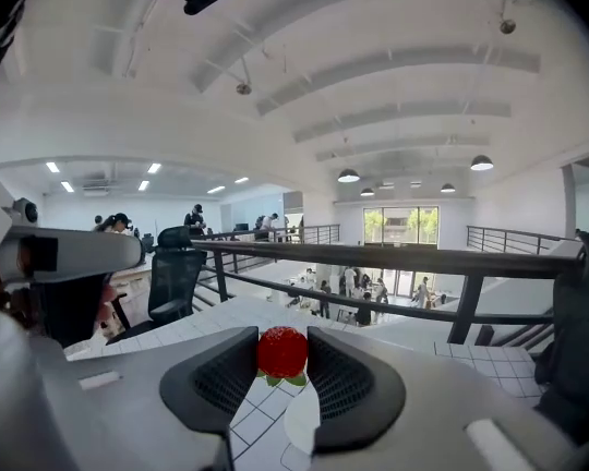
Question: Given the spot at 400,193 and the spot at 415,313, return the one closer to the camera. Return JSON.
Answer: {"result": "spot at 415,313"}

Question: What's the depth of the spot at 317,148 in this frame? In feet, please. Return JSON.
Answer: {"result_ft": 16.5}

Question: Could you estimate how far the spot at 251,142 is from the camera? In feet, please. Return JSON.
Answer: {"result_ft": 10.8}

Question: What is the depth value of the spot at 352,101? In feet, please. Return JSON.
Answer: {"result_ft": 9.8}

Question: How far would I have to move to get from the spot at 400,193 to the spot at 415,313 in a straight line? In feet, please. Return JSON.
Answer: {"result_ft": 21.1}

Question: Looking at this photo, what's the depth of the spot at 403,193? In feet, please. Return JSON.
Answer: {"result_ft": 18.1}

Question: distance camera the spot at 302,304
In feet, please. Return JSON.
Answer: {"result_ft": 15.8}

